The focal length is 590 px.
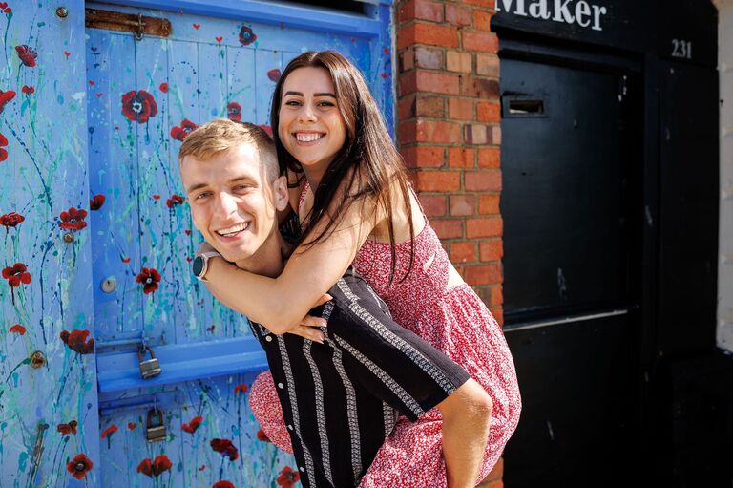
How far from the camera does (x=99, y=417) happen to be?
7.36 ft

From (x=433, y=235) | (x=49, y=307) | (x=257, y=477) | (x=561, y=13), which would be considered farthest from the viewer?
(x=561, y=13)

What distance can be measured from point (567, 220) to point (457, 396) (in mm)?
2275

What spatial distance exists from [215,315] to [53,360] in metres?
0.61

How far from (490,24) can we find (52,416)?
254 centimetres

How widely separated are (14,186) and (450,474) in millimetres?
1727

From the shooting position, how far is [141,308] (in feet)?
7.58

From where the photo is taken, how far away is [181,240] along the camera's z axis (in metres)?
2.38

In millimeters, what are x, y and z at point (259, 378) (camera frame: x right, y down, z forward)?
(-342, 429, 1870)

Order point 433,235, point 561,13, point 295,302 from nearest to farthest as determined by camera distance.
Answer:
point 295,302 → point 433,235 → point 561,13

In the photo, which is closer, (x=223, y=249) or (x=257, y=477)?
(x=223, y=249)

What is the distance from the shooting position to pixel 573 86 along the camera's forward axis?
10.9 feet

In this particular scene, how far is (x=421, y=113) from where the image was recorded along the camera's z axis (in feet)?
8.63

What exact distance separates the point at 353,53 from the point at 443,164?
0.66m

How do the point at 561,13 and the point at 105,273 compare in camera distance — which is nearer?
the point at 105,273

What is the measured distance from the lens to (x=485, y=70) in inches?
111

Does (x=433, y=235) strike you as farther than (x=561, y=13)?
No

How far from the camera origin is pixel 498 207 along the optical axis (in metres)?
2.87

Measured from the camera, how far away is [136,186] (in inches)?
90.3

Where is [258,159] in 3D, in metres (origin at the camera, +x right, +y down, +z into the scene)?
(-0.26, -0.20, 1.41)

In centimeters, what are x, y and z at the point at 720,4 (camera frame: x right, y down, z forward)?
(223, -151, 370)

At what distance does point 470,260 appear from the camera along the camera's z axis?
2.78m

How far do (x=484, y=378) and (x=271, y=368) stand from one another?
56 cm
